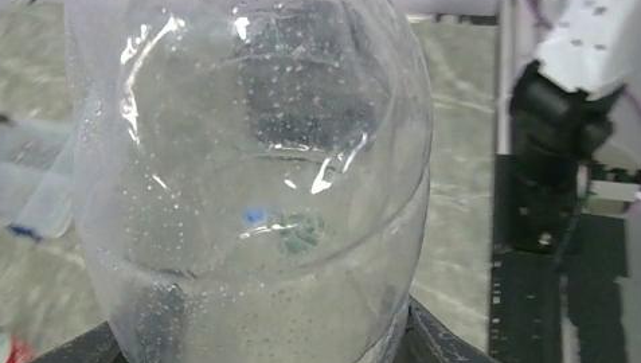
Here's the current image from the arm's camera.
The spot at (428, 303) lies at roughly 0.543 m from the camera.
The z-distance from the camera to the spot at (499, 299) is 0.538 m.
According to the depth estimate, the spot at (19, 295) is 0.578 m from the camera.
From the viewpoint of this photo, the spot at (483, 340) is 0.518 m away.
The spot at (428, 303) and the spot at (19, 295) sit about 0.411 m from each other.
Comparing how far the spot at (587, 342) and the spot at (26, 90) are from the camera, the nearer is the spot at (587, 342).
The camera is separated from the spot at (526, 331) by 0.518 m.
